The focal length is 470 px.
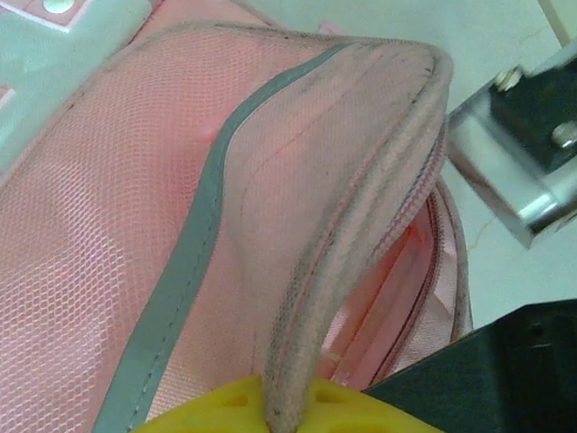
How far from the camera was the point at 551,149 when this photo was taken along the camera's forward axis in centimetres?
10.7

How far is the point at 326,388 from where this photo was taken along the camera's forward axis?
0.08 metres

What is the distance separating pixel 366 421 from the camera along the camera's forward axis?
0.07 meters

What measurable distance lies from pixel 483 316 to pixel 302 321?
12.59 inches

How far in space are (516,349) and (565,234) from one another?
1.238 ft

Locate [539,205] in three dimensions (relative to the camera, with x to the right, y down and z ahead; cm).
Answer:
(6.0, -0.3, 11.3)

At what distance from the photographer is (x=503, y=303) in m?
0.37

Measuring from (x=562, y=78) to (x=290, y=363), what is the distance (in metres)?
0.09

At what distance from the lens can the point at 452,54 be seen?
44.5 centimetres

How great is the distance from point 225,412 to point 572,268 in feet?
1.40

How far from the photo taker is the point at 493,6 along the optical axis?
0.50 m

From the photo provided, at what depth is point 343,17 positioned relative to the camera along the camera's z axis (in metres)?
0.40

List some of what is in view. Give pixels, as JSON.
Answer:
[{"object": "grey strip", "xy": [181, 264]}, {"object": "bag", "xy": [74, 253]}, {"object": "mint panel", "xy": [51, 46]}]

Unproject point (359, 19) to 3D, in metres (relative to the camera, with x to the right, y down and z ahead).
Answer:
(0.062, -0.172, 0.410)

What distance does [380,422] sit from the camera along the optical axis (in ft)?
0.23

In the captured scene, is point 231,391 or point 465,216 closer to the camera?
point 231,391

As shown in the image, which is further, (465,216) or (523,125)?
(465,216)

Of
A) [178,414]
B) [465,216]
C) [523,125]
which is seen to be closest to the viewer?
[178,414]
